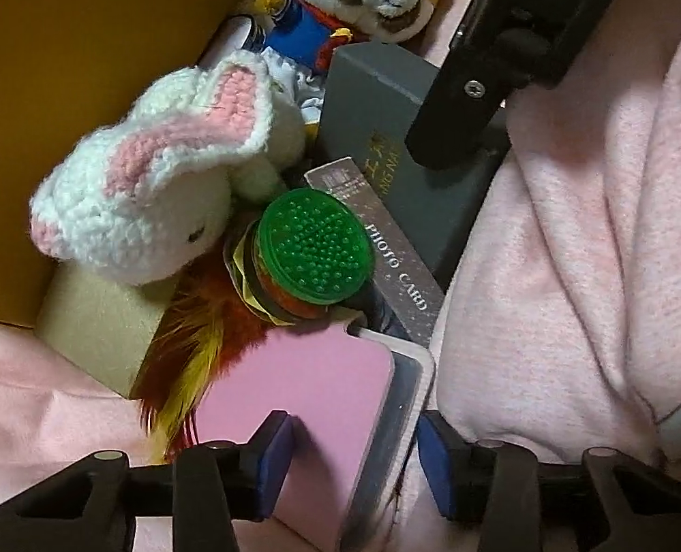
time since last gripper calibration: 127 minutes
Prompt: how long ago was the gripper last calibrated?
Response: It was last calibrated 127 minutes ago.

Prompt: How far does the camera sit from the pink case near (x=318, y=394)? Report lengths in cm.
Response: Around 15.7 cm

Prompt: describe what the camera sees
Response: A white crochet rabbit, a round green bumpy item, a pink case, feathers and some boxes lie on pale pink fabric, with black gripper parts at the edges.

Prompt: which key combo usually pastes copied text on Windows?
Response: Ctrl+V

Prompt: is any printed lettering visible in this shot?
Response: Yes, there is

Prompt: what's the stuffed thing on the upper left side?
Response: A white crochet rabbit

